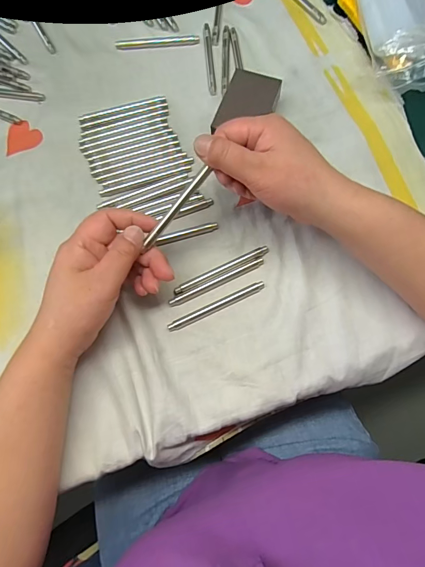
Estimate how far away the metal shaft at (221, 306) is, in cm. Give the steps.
Edge pixels: (168, 329), (264, 284)
Physical size ≈ 9.6 cm
Size in the image = √((264 - 168)² + (329 - 284)²) = 106 px
Focal length ≈ 370 px
Distance = focal length · physical size / size in the image = 370 · 9.6 / 106 = 33.5 cm
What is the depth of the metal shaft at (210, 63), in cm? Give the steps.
Edge pixels: (205, 23), (213, 96)
Physical size ≈ 7.9 cm
Size in the image = √((213 - 205)² + (96 - 23)²) = 73 px
Distance = focal length · physical size / size in the image = 370 · 7.9 / 73 = 40.0 cm
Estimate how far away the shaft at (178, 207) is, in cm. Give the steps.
Edge pixels: (209, 167), (143, 248)
Physical size ≈ 8.2 cm
Size in the image = √((209 - 143)² + (248 - 167)²) = 104 px
Distance = focal length · physical size / size in the image = 370 · 8.2 / 104 = 29.2 cm
